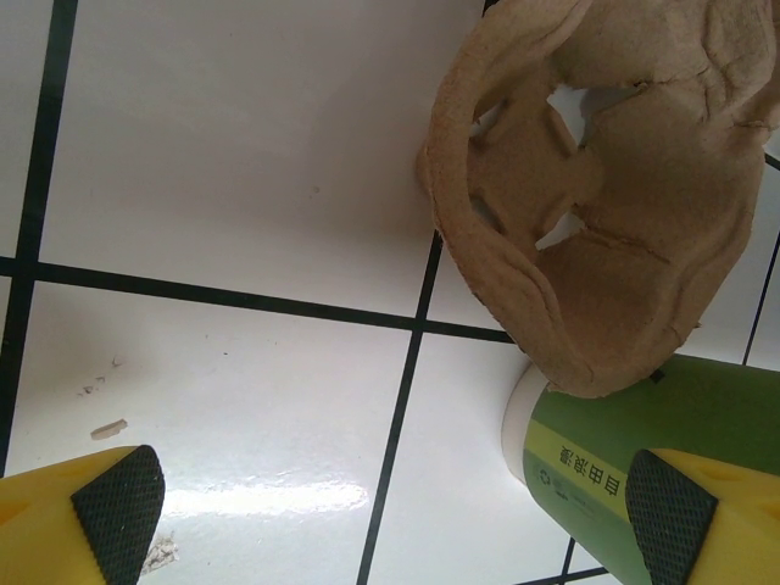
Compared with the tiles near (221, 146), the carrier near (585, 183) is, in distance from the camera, farther.
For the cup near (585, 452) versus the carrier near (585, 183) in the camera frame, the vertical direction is down.
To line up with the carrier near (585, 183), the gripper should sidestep right.
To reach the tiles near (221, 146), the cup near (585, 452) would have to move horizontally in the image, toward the left.
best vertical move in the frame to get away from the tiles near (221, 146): down
